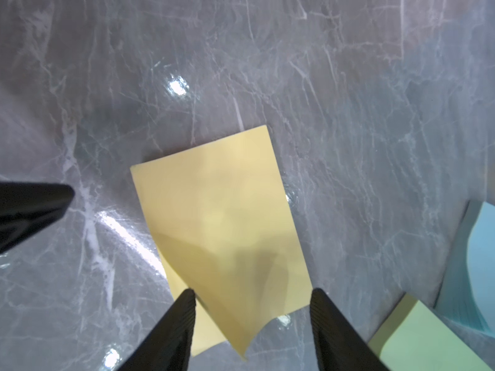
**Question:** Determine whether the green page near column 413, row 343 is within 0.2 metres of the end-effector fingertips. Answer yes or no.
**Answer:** Yes.

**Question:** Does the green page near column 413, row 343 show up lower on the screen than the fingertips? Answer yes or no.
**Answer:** Yes.

